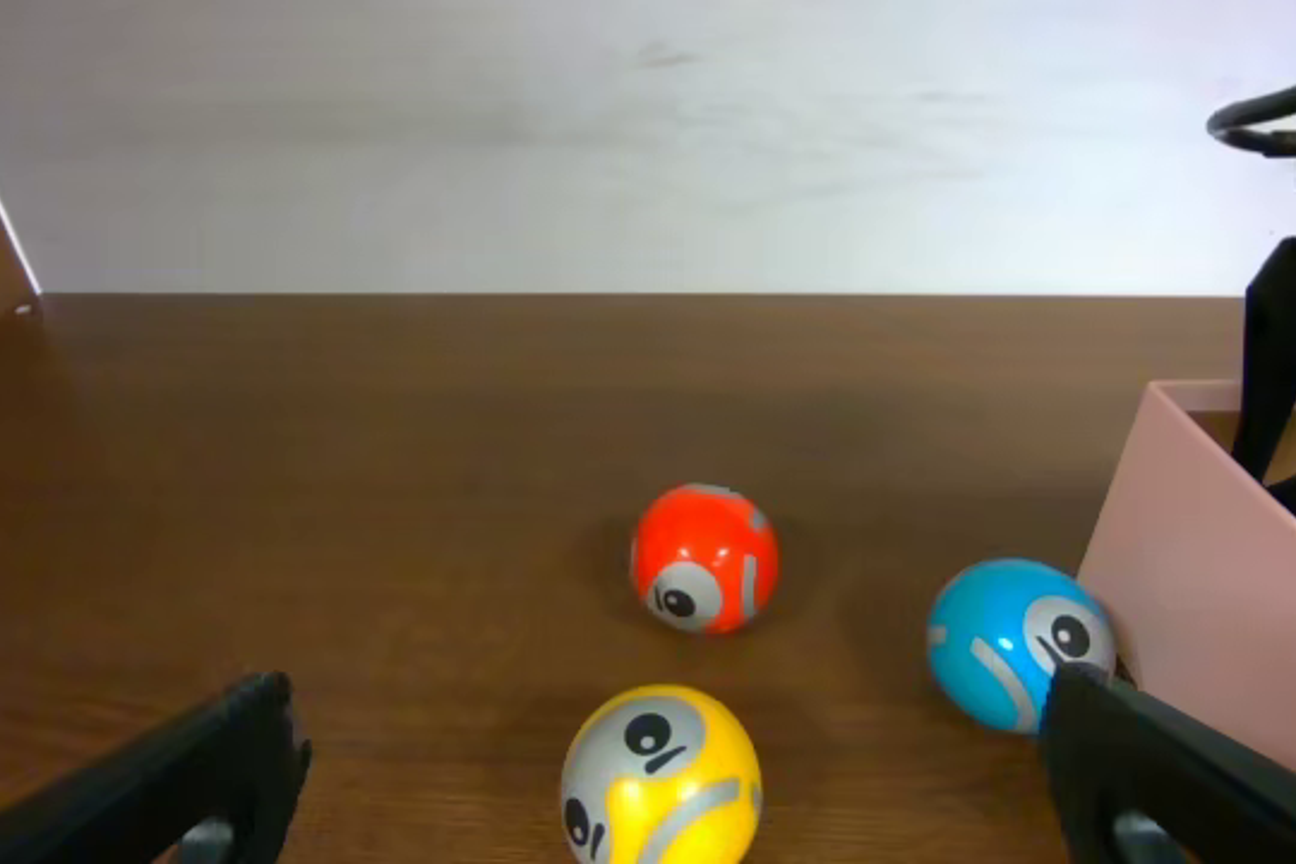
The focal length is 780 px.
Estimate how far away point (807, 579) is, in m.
0.346
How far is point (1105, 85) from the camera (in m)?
0.527
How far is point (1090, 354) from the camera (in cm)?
52.4
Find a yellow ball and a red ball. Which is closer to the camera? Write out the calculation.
Yellow ball: at (663, 771), depth ≈ 20.3 cm
Red ball: at (706, 548), depth ≈ 29.0 cm
Comparison: 20.3 < 29.0
Closer to the camera: yellow ball
